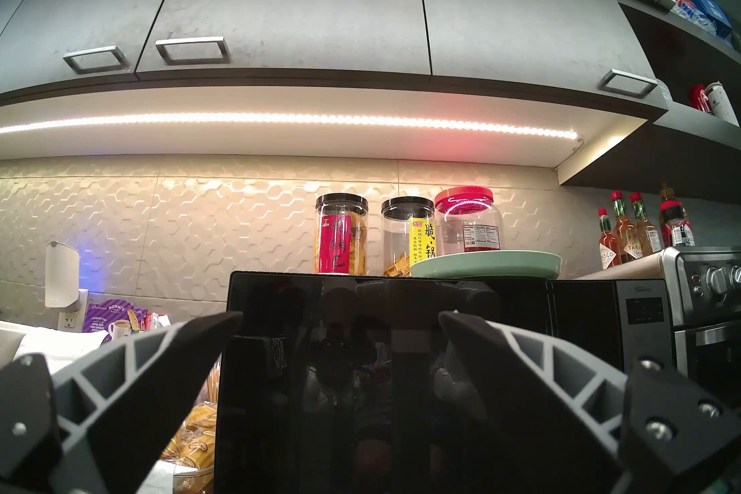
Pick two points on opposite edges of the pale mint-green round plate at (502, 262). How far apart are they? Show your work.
True span ≈ 16.0 cm
Edge pixels: (413, 264), (561, 265)
Span in the image = sqrt((561 - 413)^2 + (265 - 264)^2) = 148 px
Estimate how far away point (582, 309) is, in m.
0.323
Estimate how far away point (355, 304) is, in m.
0.319
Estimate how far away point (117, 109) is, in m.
0.589
